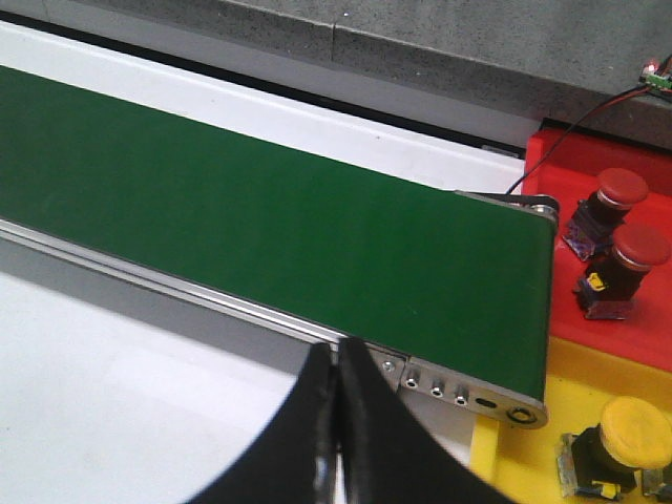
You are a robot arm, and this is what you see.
Can you tell if your hand is to the left of the yellow button?
(A) Yes
(B) No
A
The yellow tray @ 515,459 left or right of gripper?
(A) right
(B) left
A
Up or down: which image direction moves the gripper away from the yellow button?
(A) up
(B) down
A
